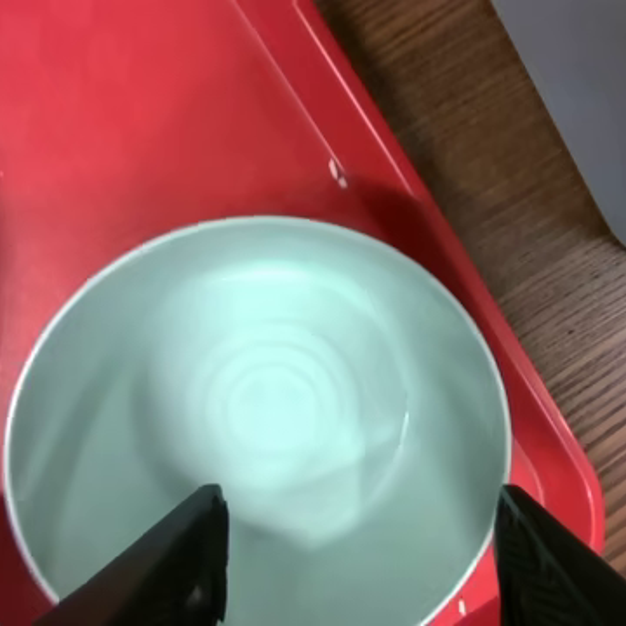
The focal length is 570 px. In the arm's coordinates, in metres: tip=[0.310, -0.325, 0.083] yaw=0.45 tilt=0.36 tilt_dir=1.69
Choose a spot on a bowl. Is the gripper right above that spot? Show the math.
Bowl: at (263, 364)
Going straight down, the gripper lands at: (332, 399)
Error right in the image ≈ -0.020 m
Error up in the image ≈ 0.011 m
Image right, in the arm's axes = (cos(yaw), sin(yaw)) = (cos(0.45), sin(0.45)) = (0.900, 0.435)
Image up, in the arm's axes = (-sin(yaw), cos(yaw)) = (-0.435, 0.900)
Move = error right · image right + error up · image up = -0.020 · (0.900, 0.435) + 0.011 · (-0.435, 0.900) = (-0.023, 0.001) m
Goal = tip + move = (0.310, -0.325) + (-0.023, 0.001) = (0.287, -0.324) m
Length of the move = √((-0.023)² + 0.001²) = 0.023 m
Lined up (within 0.02 m)? 0.023 ≥ 0.02, so no
